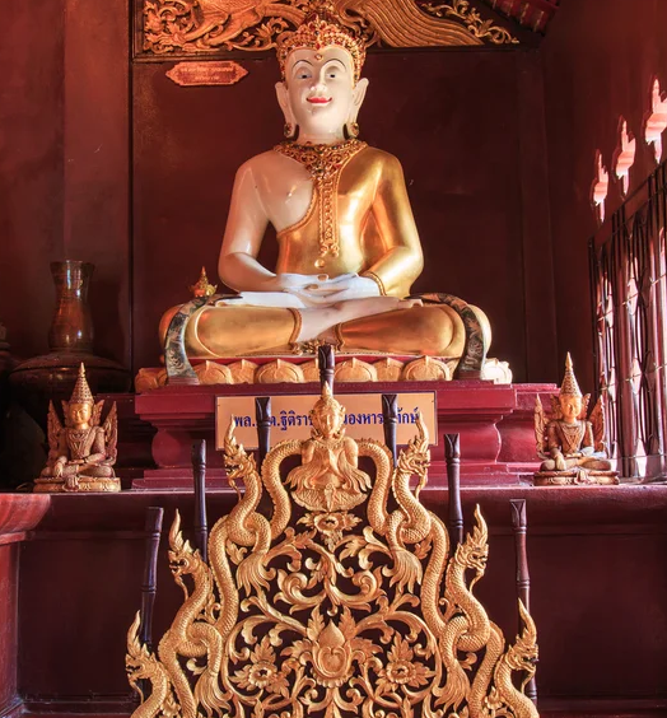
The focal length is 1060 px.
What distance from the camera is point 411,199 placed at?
526 centimetres

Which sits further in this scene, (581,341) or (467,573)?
(581,341)

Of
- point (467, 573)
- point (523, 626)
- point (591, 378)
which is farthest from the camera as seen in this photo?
point (591, 378)

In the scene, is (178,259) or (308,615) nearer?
(308,615)

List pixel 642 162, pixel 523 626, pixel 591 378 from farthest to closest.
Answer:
1. pixel 591 378
2. pixel 642 162
3. pixel 523 626

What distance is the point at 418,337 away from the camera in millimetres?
3621

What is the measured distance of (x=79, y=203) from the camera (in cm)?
504

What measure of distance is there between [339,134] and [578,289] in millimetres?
1277

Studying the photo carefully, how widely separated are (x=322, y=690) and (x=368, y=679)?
13 centimetres

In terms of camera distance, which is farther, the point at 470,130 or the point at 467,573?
the point at 470,130

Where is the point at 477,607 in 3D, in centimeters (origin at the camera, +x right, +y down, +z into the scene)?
(26, 45, 192)

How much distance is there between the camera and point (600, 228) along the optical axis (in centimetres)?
444

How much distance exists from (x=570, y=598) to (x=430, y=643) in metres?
0.67

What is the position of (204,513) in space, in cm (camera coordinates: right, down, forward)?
(-25, 30, 203)

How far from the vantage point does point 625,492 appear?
7.96 feet

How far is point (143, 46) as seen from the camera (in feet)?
17.4

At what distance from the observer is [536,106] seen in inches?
208

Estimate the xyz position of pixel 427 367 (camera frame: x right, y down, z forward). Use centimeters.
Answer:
(31, 3, 349)

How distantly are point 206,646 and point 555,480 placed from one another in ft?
4.39

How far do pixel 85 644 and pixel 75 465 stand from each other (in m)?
0.70

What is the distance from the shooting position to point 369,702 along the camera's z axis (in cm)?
191

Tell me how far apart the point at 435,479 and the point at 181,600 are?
36.2 inches

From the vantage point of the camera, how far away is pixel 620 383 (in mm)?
4165
